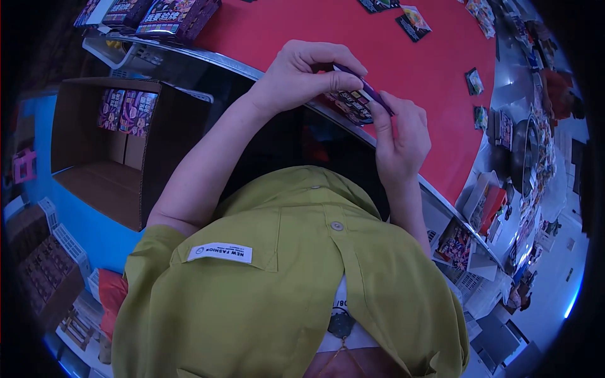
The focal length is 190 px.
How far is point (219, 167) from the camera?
0.700 feet

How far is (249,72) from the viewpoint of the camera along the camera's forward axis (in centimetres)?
23.1

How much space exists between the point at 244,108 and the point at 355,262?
18.8 cm

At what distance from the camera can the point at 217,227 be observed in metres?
0.158

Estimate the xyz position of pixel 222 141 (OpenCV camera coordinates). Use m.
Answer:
(-0.085, -0.053, 0.200)

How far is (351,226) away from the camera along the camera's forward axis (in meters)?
0.188

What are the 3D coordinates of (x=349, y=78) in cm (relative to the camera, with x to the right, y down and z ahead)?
(4.9, -10.7, 16.1)

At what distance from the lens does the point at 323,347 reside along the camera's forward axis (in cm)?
11.3

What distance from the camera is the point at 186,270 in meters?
0.122

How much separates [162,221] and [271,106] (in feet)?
0.626

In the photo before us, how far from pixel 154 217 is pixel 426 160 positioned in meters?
0.504

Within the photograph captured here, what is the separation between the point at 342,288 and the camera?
0.154 m

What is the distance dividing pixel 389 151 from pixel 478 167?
1.372 feet

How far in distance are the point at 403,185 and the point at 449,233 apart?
93.6 centimetres

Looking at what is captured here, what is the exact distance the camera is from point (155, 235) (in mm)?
174

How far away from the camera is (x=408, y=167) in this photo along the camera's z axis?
17.8 cm

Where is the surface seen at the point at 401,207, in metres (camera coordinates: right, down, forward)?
(0.133, 0.024, 0.227)
